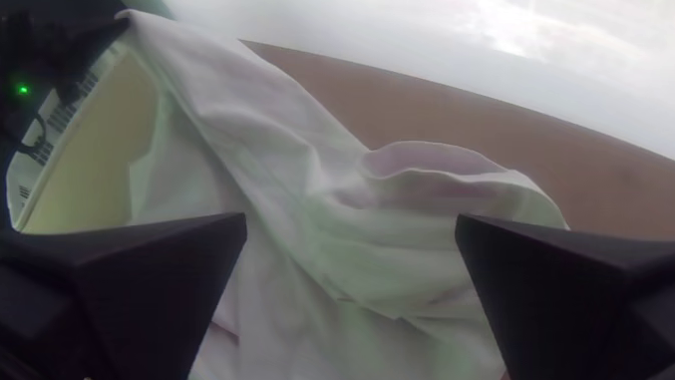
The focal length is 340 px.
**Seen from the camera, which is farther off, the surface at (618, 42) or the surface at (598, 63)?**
the surface at (598, 63)

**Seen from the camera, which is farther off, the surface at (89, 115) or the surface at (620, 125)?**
the surface at (89, 115)

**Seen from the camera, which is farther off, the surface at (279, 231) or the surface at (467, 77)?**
the surface at (467, 77)

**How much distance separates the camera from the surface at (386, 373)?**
10.1 inches

